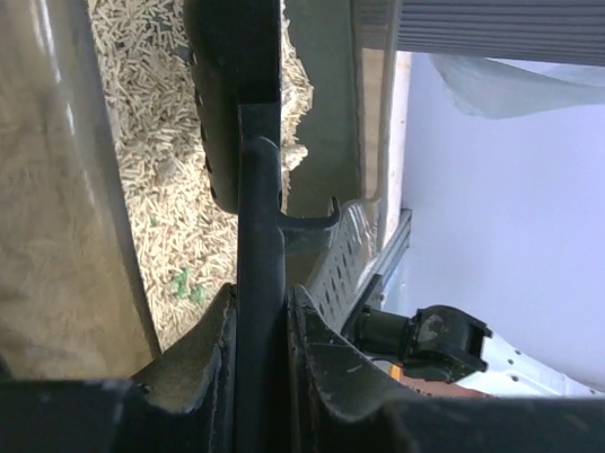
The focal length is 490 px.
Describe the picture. A dark gripper holds a black tool over a plastic bin of pale pellets with a few green bits, with part of a black-and-white robot arm visible to the right.
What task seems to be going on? Scooping or sifting pellet litter
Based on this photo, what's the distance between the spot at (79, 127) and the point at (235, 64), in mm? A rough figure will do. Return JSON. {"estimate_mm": 64}
